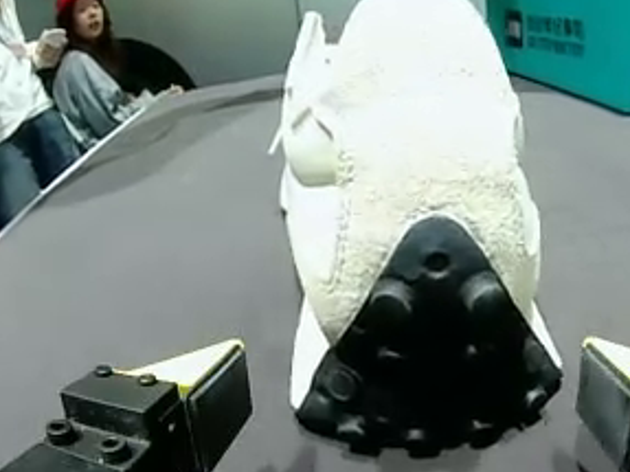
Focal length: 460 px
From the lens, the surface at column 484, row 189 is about 4.3 inches away.
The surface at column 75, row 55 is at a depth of 59.7 inches.
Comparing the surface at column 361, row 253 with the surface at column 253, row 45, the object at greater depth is the surface at column 253, row 45.
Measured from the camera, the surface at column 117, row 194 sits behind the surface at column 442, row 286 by 12.0 inches.
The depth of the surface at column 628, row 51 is 13.7 inches.
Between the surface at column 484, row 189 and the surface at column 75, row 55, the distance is 71.9 inches.
